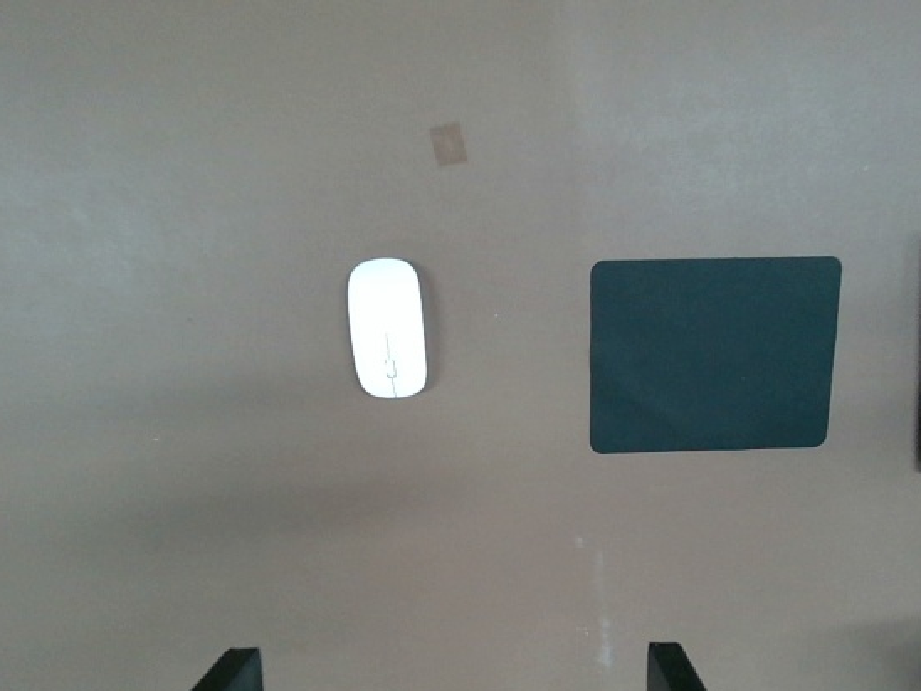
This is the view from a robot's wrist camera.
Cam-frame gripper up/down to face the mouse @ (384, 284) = up
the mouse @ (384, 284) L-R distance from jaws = left 8.3 centimeters
